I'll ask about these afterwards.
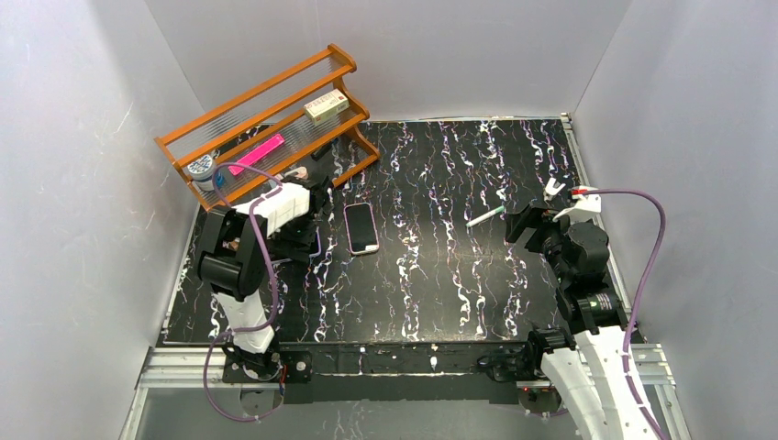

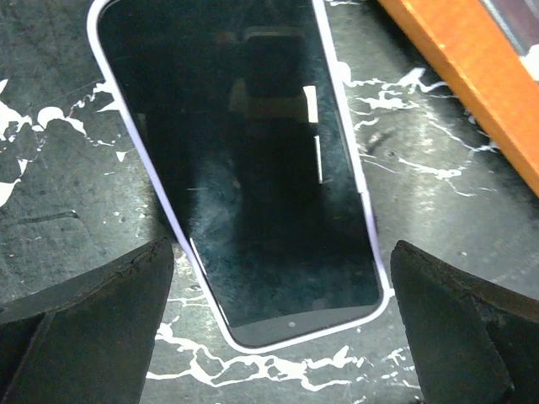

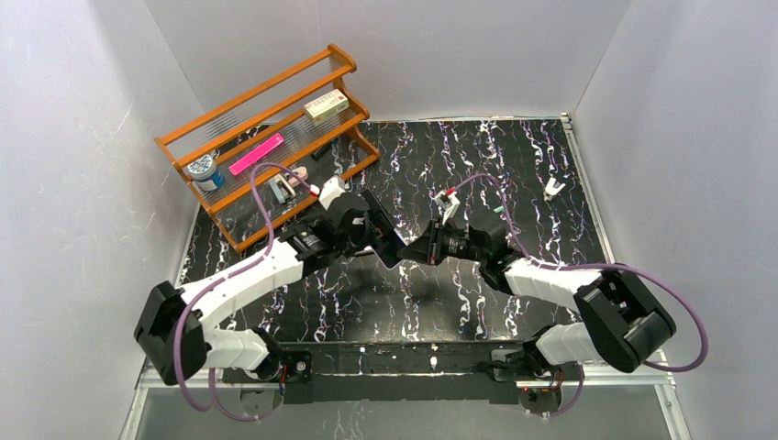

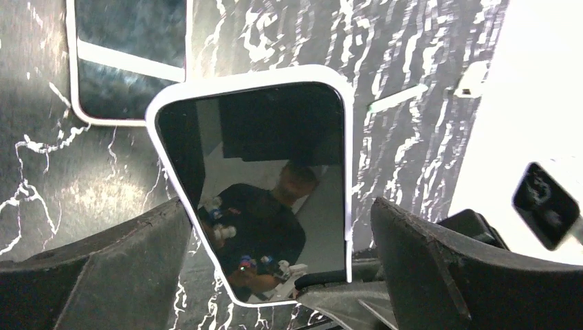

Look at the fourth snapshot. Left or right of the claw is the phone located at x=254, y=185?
left
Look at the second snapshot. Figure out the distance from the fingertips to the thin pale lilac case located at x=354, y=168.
1.7 inches
